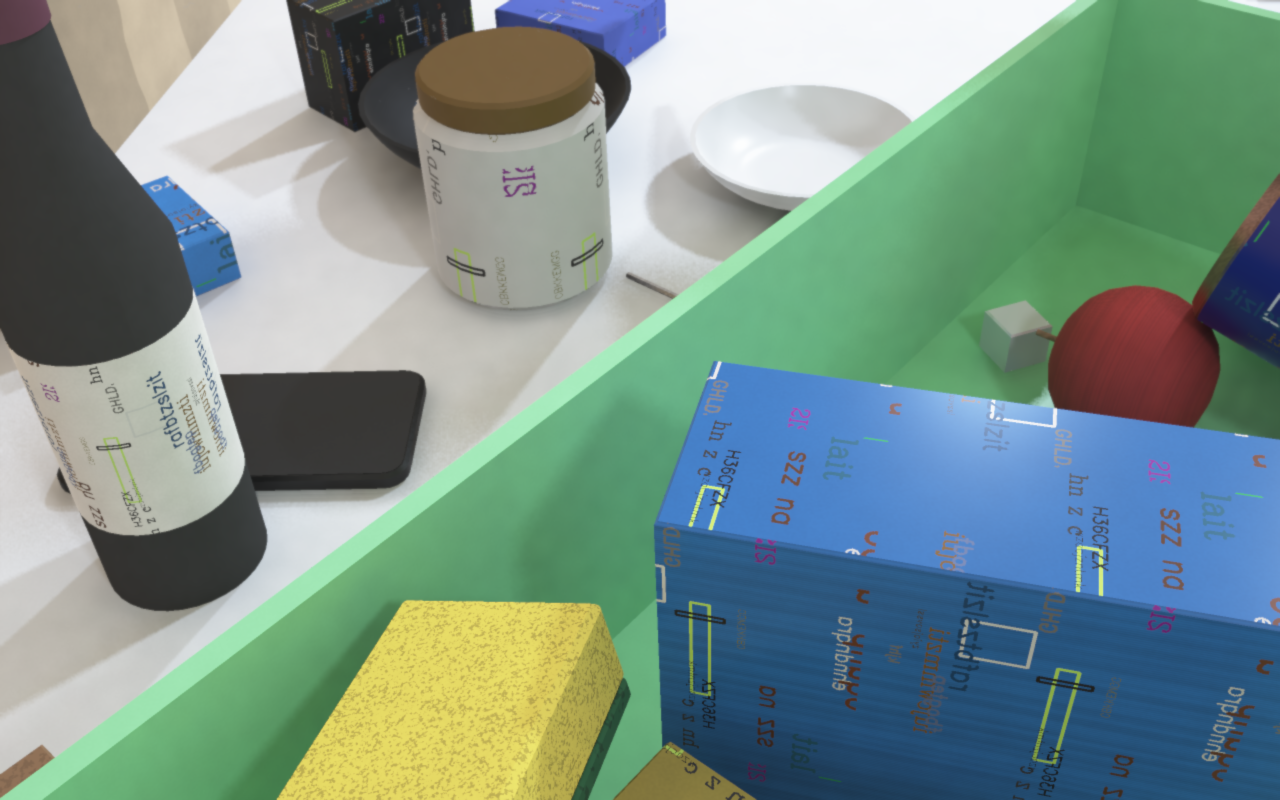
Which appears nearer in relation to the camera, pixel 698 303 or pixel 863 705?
pixel 863 705

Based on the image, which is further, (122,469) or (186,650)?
(186,650)

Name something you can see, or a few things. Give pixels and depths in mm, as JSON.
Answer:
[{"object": "cube", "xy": [1014, 336], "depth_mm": 557}, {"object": "jar", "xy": [514, 166], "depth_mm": 566}]

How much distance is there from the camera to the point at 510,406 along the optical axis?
569 millimetres

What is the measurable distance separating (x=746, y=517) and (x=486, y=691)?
0.07 metres

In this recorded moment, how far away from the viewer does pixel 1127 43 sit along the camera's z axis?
60.9 cm

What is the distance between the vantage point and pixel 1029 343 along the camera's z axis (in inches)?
22.16

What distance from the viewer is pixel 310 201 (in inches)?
27.74

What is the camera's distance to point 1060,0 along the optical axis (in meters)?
0.87

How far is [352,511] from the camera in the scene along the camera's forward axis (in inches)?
20.56

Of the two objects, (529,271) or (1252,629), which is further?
(529,271)

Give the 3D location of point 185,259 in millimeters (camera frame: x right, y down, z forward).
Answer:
(-215, -67, 625)

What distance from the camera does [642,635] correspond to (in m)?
0.47

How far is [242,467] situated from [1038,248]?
0.39 meters

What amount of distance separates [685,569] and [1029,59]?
344 mm

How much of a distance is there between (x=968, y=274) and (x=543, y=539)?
0.28 metres

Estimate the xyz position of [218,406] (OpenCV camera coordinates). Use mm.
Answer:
(-146, 2, 459)

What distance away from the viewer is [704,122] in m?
0.71
